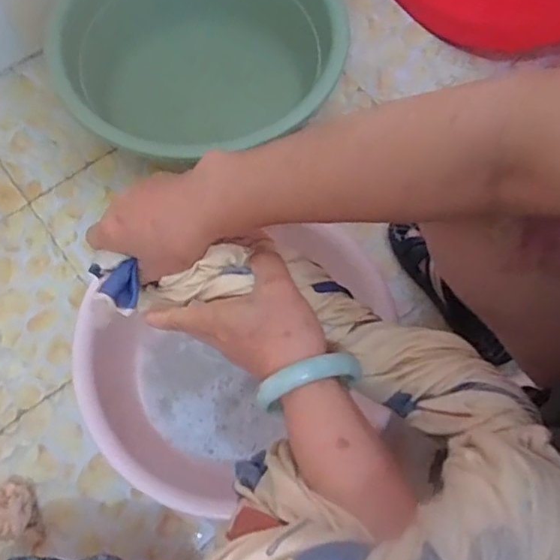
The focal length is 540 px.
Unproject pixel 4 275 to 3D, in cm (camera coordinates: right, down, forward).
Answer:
(-42.6, -0.6, 80.7)

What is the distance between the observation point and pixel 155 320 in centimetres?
42.3

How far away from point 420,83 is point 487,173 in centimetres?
72.6

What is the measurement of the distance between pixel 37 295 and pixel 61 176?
0.209 metres

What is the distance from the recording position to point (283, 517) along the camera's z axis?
32.3 cm

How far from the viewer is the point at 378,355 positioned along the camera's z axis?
38.8 cm

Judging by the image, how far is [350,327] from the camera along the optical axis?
1.308ft

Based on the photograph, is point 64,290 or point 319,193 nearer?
point 319,193

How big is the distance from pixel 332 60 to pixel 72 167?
452mm

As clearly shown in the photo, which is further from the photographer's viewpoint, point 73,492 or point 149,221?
point 73,492

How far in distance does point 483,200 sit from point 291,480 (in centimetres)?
20.5

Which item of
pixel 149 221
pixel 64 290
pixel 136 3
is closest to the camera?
pixel 149 221

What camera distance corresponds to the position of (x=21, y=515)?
66.9cm

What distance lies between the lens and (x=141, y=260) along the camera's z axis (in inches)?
16.33

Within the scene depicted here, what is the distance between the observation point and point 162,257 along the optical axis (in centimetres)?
40.9

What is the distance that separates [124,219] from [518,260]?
0.943ft

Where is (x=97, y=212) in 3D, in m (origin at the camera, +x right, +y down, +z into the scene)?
(-0.293, -0.108, 0.844)

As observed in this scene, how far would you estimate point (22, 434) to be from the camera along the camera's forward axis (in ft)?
2.428

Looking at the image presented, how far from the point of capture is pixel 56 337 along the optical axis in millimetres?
782

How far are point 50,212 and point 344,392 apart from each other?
67.8 cm

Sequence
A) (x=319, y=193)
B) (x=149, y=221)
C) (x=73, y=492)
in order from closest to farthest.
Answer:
1. (x=319, y=193)
2. (x=149, y=221)
3. (x=73, y=492)

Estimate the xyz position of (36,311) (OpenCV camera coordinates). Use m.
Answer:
(-0.367, 0.048, 0.792)
